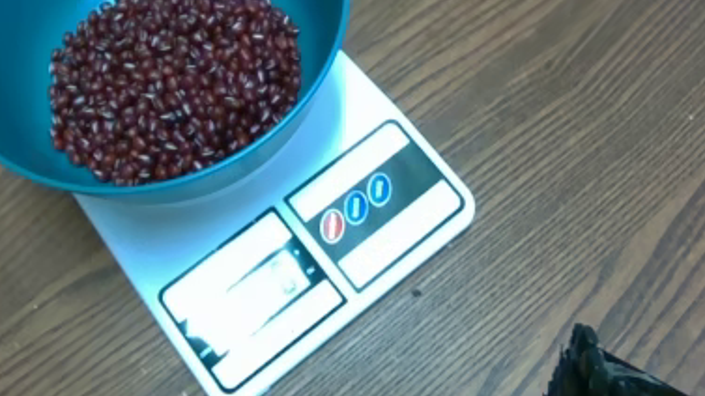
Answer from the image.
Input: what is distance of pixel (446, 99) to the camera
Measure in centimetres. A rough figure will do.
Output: 33
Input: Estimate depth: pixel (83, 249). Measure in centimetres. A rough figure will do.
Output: 30
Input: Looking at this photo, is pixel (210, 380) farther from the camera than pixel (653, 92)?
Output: no
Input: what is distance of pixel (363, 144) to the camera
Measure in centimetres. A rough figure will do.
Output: 30
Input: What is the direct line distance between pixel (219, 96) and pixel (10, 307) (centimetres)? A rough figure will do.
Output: 15
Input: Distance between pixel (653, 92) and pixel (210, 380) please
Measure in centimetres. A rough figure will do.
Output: 27
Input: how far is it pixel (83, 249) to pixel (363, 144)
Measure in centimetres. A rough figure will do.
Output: 15
